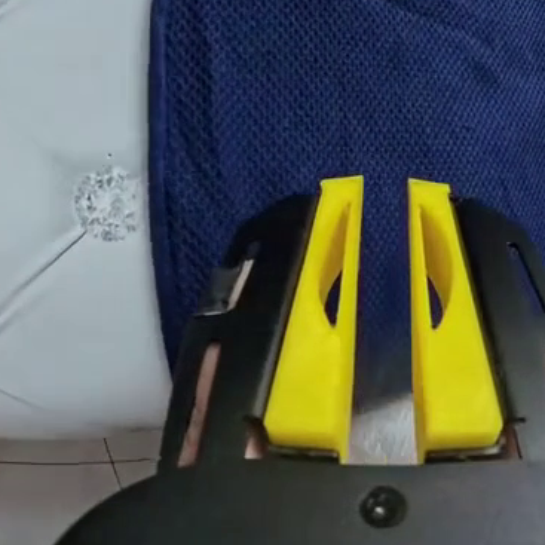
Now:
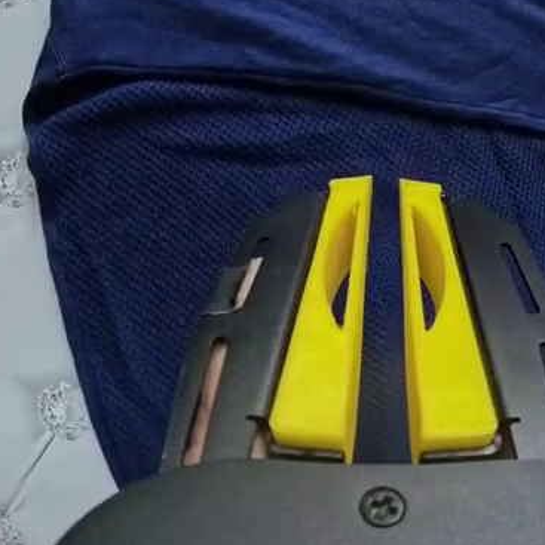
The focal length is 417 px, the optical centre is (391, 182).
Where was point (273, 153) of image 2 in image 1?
[410, 1]
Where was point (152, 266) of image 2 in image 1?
[273, 61]
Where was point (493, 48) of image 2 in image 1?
out of view
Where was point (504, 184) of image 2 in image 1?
out of view
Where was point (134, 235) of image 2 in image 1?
[262, 24]
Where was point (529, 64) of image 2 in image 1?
out of view
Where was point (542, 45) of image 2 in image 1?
out of view
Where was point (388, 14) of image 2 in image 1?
out of view
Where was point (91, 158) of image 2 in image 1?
out of view
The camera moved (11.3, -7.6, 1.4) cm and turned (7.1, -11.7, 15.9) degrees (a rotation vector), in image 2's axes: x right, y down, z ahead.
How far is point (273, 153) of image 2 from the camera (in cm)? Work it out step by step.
In image 1: (410, 1)
Lens distortion: too large to triangulate
Depth by eye ≈ 25.9 cm
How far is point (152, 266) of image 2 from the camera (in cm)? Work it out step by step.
In image 1: (273, 61)
Lens distortion: too large to triangulate
Depth by eye ≈ 22.5 cm
